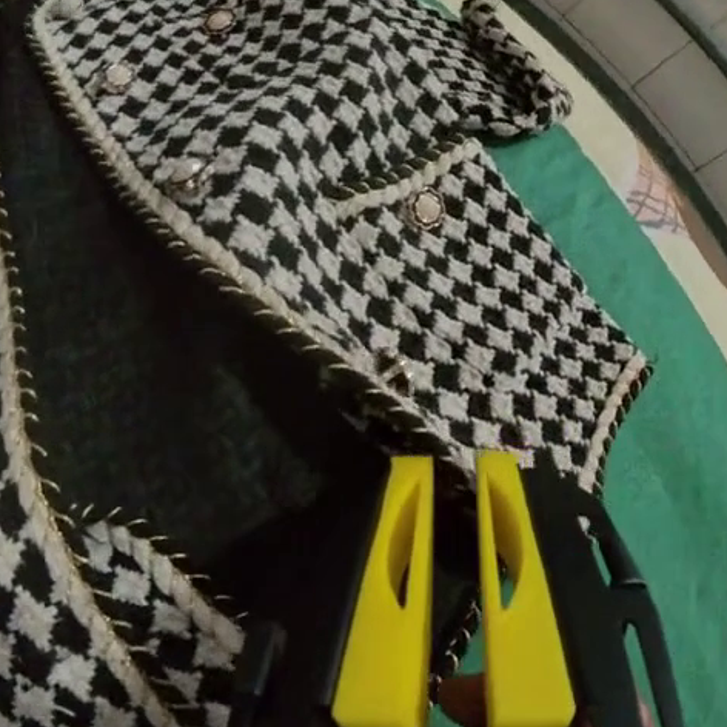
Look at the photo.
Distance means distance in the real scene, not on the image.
(1) Calculate the distance from the point at [230, 558] to the point at [453, 244].
Solution: Looks like 18.8cm.
(2) How much distance separates the camera from the point at [615, 139]?
Solution: 46.6cm from the camera.
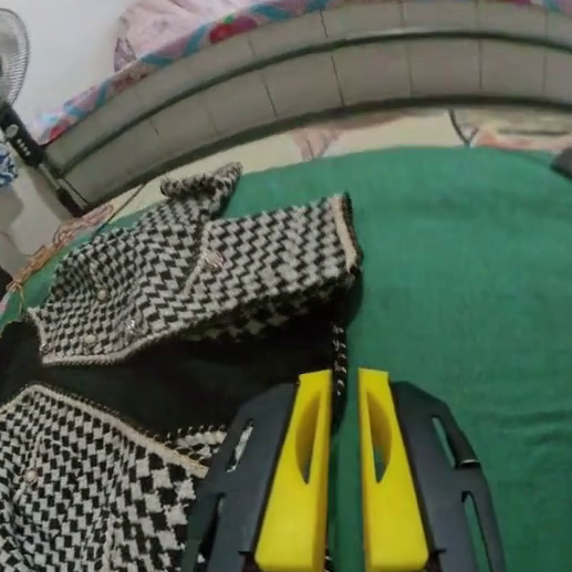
(3) Calculate the distance from the point at [487, 418] to the point at [319, 194].
Solution: Looks like 34.9cm.
(4) How much distance separates the camera from the point at [319, 194]?
Solution: 42.8cm from the camera.
